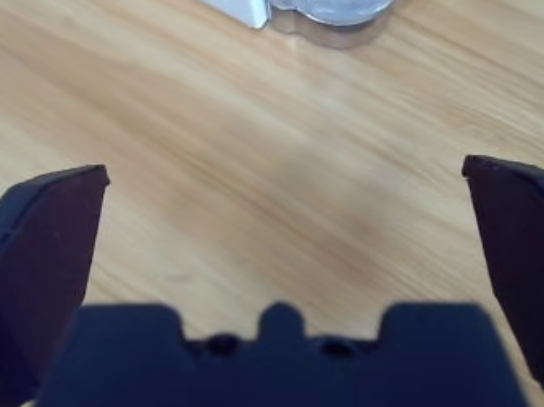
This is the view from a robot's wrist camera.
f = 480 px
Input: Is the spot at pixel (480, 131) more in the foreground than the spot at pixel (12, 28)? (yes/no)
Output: Yes
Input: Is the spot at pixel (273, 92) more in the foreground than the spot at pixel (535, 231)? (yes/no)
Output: No
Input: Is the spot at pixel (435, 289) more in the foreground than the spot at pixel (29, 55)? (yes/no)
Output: Yes
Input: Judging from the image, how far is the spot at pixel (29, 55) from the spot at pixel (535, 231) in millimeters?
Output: About 319 millimetres.
